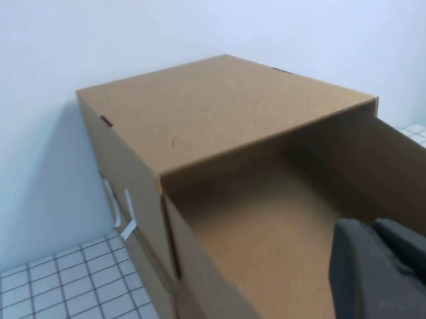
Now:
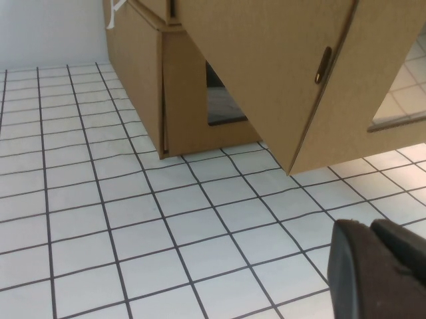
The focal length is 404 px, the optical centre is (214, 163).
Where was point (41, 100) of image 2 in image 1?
out of view
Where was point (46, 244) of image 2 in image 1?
out of view
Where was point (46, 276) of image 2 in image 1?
out of view
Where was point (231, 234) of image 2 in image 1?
out of view
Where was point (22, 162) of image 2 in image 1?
out of view
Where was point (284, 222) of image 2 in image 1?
out of view
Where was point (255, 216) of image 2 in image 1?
out of view
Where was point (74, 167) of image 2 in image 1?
out of view
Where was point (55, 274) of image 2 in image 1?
out of view
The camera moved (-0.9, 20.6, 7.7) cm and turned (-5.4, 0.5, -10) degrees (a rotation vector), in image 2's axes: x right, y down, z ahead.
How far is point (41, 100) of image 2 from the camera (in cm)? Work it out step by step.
In image 1: out of view, so can't triangulate
Depth by eye ≈ 48.7 cm
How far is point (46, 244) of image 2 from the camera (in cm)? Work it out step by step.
In image 1: out of view, so can't triangulate
Depth by eye ≈ 28.1 cm
